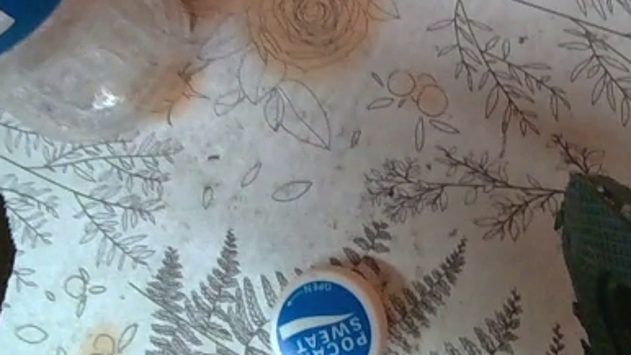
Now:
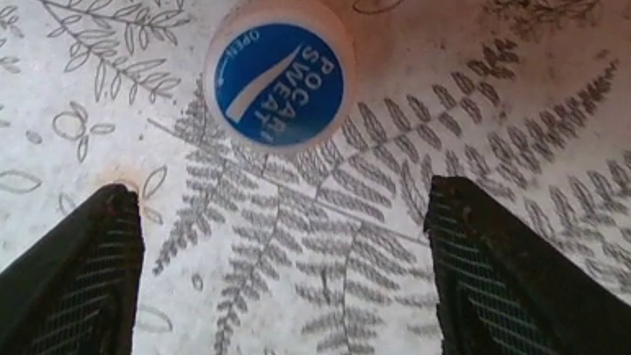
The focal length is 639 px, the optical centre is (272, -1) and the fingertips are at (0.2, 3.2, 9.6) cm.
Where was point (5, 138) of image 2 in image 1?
[31, 296]
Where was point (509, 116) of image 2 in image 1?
[389, 285]
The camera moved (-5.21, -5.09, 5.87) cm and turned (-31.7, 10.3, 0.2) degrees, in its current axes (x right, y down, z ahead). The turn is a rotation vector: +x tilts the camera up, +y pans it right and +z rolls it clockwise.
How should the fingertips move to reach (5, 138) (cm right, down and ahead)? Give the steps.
In image 1: (31, 296)
Lens distortion: small
Without the rotation = (31, 296) rotated by (31.7, -10.3, -0.2) degrees = (-82, -68)
Parallax in y = -68 - 138 = -206 px
Pixels from centre = -68 - (-1) = -67 px
Depth = (focal length · move down - pixels from centre · move ahead) / parallax = (639 · (-5.09) - (-67) · 5.87) / (-206) = (-3252.51 - (-393.29)) / (-206) = -2859.22 / (-206) = 13.9 cm
Right of the camera = (x - centre x) · depth / focal length = (5 - 272) · 13.9 / 639 = -5.8 cm
Down from the camera = (y - centre y) · depth / focal length = (138 - (-1)) · 13.9 / 639 = 3.0 cm
Offset = (right, down, depth) - fingertips = (-5.8, 3.0, 13.9) - (0.2, 3.2, 9.6) = (-6.0, -0.2, 4.3) cm
Is that point where the fingertips would close? no
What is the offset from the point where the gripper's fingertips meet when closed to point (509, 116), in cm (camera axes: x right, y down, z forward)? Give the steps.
In image 1: (389, 285)
Lens distortion: small
Without the rotation = (389, 285) rotated by (31.7, -10.3, -0.2) degrees = (266, -89)
Parallax in x = 266 - 509 = -243 px
Pixels from centre = 266 - 272 = -6 px
Depth = (focal length · move right - pixels from centre · move ahead) / parallax = (639 · (-5.21) - (-6) · 5.87) / (-243) = (-3329.19 - (-35.22)) / (-243) = -3293.97 / (-243) = 13.6 cm
Right of the camera = (x - centre x) · depth / focal length = (509 - 272) · 13.6 / 639 = 5.0 cm
Down from the camera = (y - centre y) · depth / focal length = (116 - (-1)) · 13.6 / 639 = 2.5 cm
Offset = (right, down, depth) - fingertips = (5.0, 2.5, 13.6) - (0.2, 3.2, 9.6) = (4.8, -0.7, 4.0) cm
Is that point where the fingertips would close? no
